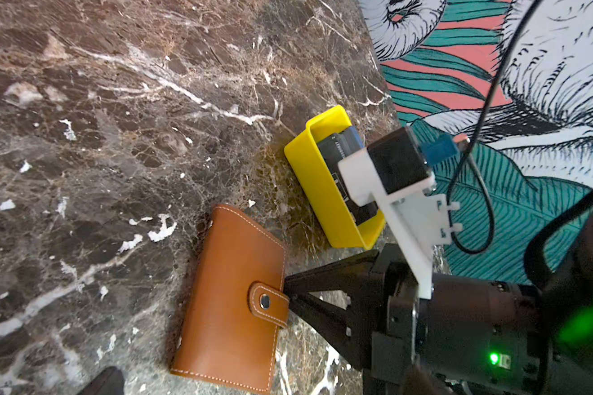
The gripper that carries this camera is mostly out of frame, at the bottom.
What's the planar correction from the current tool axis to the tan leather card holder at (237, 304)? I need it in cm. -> left: 1.3 centimeters, down: 5.6 centimeters
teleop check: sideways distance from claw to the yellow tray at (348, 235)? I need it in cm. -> right: 9.0 centimeters
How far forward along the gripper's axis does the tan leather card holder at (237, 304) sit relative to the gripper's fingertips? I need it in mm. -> about 92 millimeters
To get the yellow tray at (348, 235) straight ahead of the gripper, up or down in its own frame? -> down
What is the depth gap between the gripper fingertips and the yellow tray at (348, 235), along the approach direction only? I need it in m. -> about 0.192 meters
